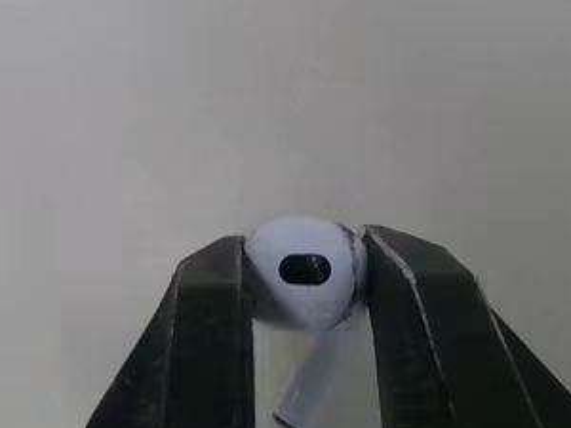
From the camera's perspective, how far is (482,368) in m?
0.07

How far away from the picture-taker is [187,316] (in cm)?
7.4

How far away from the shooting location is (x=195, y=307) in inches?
2.94

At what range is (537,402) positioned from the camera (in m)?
0.07

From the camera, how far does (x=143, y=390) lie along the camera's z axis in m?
0.07

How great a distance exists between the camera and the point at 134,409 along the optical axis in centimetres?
6.7

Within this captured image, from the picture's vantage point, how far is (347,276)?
3.73 inches

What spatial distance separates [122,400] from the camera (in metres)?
0.07

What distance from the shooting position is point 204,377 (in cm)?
6.8
